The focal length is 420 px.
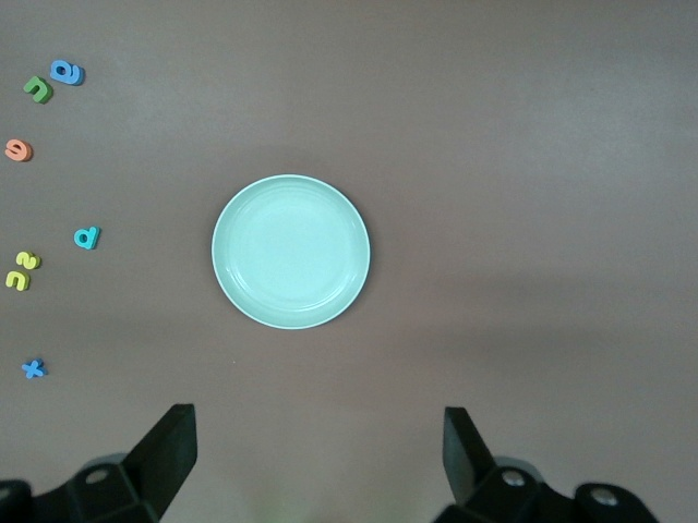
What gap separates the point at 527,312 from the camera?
0.577 metres

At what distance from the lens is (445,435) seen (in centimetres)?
14.5

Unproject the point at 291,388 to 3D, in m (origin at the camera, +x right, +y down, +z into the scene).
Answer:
(-0.085, 0.178, 0.599)

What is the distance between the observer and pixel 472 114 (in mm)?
525

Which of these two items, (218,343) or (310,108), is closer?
(310,108)

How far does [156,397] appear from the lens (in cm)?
60.2

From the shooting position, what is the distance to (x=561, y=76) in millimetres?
516

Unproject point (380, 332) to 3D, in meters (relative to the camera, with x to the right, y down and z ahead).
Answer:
(0.039, 0.096, 0.582)

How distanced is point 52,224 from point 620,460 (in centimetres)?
86.8

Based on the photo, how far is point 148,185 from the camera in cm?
54.1

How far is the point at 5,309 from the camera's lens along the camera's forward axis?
573 millimetres

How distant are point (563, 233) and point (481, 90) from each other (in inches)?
8.44

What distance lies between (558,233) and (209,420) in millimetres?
551

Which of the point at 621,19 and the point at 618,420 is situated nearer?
the point at 621,19

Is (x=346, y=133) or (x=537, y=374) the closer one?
(x=346, y=133)

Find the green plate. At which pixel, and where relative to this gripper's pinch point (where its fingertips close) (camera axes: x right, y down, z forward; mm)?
(289, 252), offset (-71, -74, 389)

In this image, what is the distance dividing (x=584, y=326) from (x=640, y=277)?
0.099 metres

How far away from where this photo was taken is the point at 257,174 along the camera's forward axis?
53.9cm
